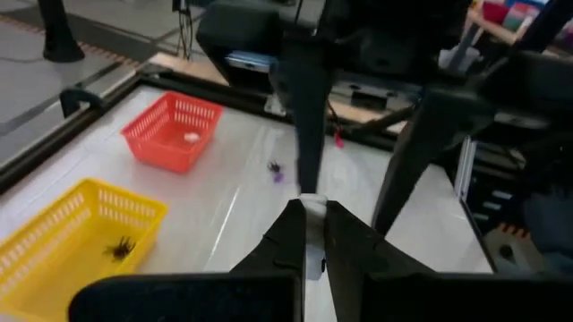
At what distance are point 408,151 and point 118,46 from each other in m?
3.06

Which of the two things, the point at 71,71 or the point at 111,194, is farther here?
the point at 71,71

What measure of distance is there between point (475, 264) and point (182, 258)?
0.46 meters

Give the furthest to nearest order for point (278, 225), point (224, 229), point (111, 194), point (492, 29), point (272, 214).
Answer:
1. point (492, 29)
2. point (272, 214)
3. point (224, 229)
4. point (111, 194)
5. point (278, 225)

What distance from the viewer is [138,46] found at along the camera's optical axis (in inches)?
103.21

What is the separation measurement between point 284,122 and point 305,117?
52.4 cm

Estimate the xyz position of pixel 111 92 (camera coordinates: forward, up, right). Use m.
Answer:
(0.570, 0.142, -0.352)

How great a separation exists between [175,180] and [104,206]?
0.11 m

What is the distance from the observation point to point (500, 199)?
0.71 metres

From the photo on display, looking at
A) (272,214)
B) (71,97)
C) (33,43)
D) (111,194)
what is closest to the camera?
(111,194)

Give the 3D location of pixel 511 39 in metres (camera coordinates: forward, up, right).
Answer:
(1.928, 0.835, 1.495)

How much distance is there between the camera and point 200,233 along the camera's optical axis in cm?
39.6

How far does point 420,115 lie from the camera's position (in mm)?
128

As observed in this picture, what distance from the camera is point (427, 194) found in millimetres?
585

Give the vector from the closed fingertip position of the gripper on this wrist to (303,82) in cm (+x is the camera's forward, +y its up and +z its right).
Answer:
(2.6, 5.7, -0.4)

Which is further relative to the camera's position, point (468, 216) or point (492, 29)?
point (492, 29)

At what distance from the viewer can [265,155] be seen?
1.829 ft

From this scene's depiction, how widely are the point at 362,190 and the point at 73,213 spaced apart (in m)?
0.45

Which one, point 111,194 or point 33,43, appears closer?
point 111,194

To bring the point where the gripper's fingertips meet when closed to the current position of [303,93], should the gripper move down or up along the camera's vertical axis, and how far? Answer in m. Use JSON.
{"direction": "up", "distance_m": 0.052}

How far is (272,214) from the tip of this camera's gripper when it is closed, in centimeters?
34.7

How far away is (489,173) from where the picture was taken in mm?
672

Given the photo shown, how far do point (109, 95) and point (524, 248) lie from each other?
6.163 ft

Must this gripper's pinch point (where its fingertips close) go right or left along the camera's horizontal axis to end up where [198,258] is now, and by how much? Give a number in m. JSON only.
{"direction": "left", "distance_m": 0.125}

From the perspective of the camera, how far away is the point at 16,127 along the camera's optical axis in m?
1.57

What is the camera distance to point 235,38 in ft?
0.45

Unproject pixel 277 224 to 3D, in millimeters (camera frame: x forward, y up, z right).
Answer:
(84, -18, -3)
